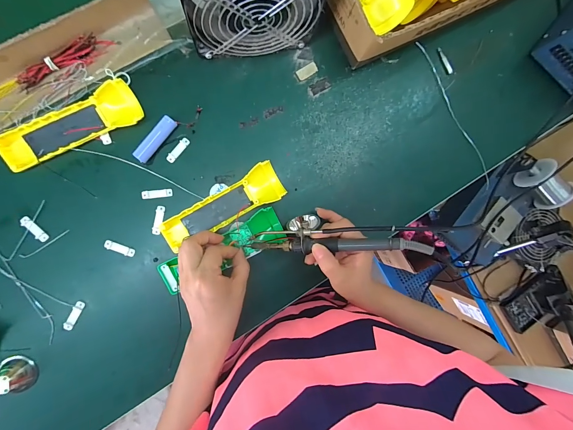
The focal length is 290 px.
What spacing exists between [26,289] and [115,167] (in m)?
0.19

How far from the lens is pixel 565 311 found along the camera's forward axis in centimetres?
59.5

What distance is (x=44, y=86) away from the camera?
353 millimetres

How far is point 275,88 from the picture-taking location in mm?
398

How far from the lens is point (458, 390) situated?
232mm

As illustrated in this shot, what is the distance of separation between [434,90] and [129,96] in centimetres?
42.7

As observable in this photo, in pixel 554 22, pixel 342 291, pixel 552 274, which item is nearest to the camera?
pixel 342 291

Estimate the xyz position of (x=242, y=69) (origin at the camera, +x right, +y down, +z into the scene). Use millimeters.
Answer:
(-61, -197, 392)

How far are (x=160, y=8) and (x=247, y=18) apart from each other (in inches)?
5.92

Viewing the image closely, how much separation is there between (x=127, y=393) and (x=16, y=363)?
13.8 centimetres

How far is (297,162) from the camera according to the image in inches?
15.88

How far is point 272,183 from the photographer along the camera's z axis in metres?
0.39

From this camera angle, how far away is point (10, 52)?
321 millimetres

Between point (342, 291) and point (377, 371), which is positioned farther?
point (342, 291)

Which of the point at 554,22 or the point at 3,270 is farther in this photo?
the point at 554,22

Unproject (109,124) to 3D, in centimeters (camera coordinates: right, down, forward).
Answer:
(-21.7, -11.1, 35.3)

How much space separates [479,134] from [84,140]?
0.55 m

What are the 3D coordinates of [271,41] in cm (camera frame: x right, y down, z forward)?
(-1.9, -21.8, 36.2)

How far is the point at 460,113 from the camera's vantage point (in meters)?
0.43

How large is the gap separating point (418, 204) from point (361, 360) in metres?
0.26

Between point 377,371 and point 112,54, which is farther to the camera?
point 112,54

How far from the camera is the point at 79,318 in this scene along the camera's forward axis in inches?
14.55

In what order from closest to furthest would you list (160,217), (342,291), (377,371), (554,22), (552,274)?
(377,371) < (342,291) < (160,217) < (554,22) < (552,274)
